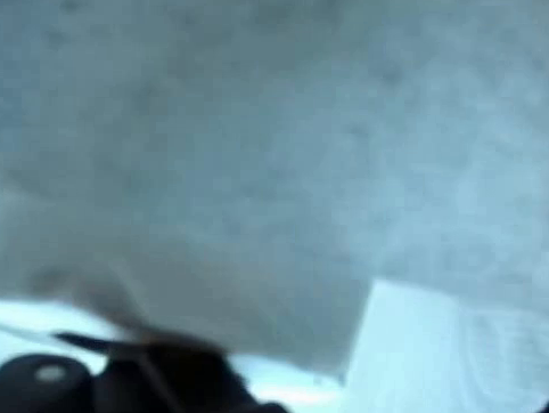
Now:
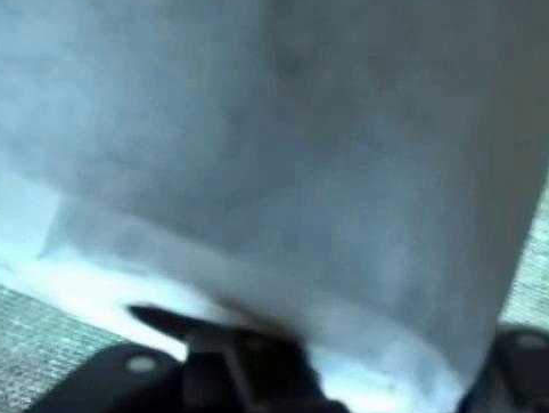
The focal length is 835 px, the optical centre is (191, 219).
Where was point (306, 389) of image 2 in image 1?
on the gripper
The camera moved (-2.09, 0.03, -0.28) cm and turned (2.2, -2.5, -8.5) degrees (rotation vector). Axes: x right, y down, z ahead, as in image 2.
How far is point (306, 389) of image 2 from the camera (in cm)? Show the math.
Same point in image 1: it moves with the camera, so can't triangulate
Depth ≈ 11.5 cm
